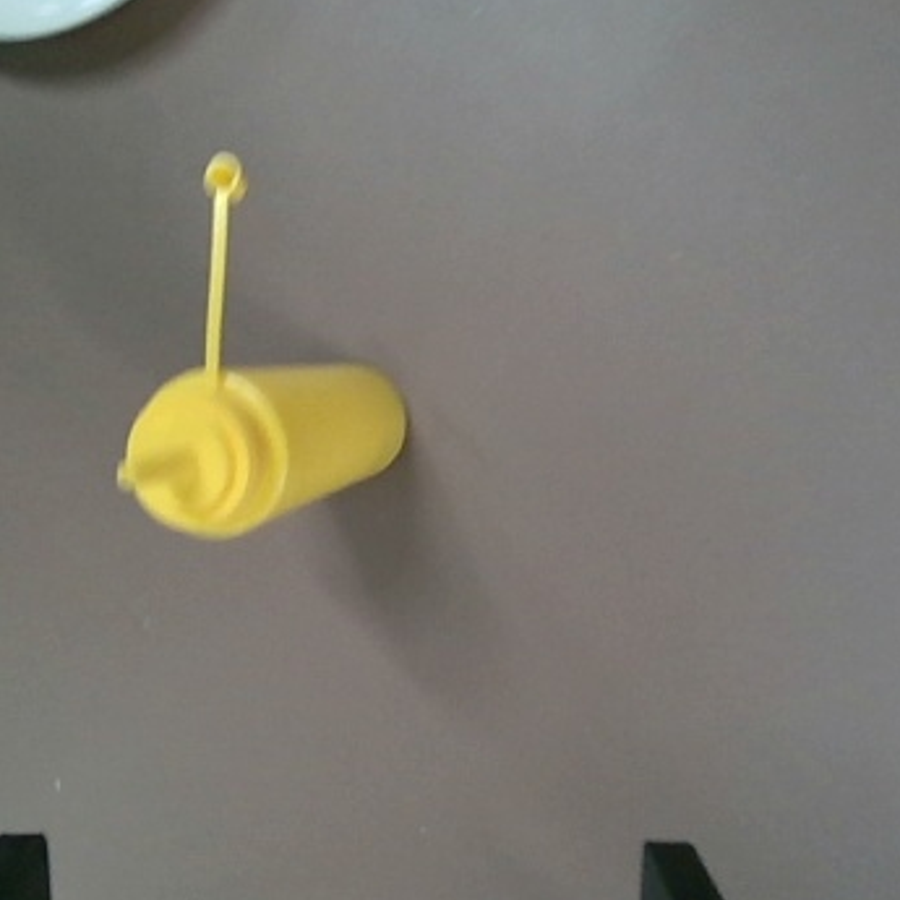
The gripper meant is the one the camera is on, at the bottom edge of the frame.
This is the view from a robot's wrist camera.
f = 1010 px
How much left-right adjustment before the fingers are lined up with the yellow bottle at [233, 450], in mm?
left 39 millimeters
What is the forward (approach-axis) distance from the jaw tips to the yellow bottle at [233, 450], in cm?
12.1 centimeters
